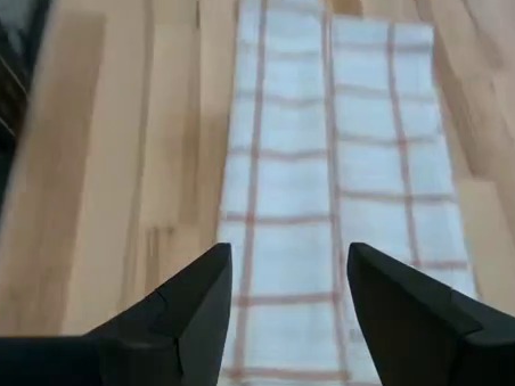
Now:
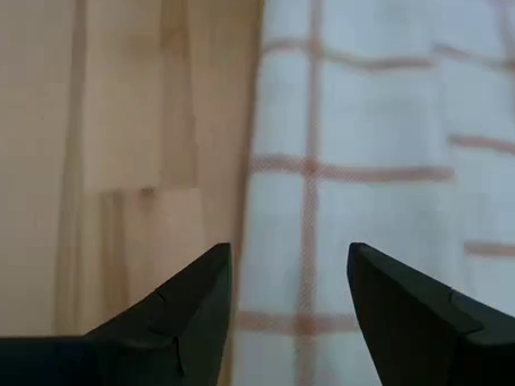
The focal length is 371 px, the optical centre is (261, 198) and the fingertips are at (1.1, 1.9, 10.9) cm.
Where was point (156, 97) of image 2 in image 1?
[178, 177]
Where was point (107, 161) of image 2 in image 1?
[151, 212]
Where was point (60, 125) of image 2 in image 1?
[130, 192]
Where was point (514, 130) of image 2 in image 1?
[399, 185]
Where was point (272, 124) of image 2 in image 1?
[230, 196]
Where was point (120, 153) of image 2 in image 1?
[158, 208]
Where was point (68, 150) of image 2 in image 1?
[133, 206]
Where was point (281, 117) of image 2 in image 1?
[236, 191]
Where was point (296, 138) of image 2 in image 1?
[242, 203]
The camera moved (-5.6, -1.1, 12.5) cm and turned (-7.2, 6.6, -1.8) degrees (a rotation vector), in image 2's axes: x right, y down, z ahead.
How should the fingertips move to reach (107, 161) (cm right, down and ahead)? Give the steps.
Match in image 1: (151, 212)
Lens distortion: small
With the camera's turn undone = (151, 212) rotated by (7.2, -6.6, 1.8) degrees = (102, 161)
Disparity in x = 102 - 107 = -5 px, too small to triangulate
Depth by eye: about 14.4 cm
Right of the camera = (x - centre x) * depth / focal length = (107 - 261) * 14.4 / 371 = -6.0 cm
Down from the camera = (y - centre y) * depth / focal length = (161 - 198) * 14.4 / 371 = -1.4 cm
Offset = (right, down, depth) - fingertips = (-6.0, -1.4, 14.4) - (1.1, 1.9, 10.9) = (-7.1, -3.3, 3.5) cm
Between the fingers? no
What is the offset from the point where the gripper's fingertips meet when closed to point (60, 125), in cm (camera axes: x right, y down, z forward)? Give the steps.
Match in image 1: (130, 192)
Lens distortion: small, but the parallax is too slight for a reliable depth
Depth by eye: about 14.3 cm
Right of the camera = (x - centre x) * depth / focal length = (60 - 261) * 14.3 / 371 = -7.7 cm
Down from the camera = (y - centre y) * depth / focal length = (125 - 198) * 14.3 / 371 = -2.8 cm
Offset = (right, down, depth) - fingertips = (-7.7, -2.8, 14.3) - (1.1, 1.9, 10.9) = (-8.8, -4.7, 3.4) cm
Between the fingers? no
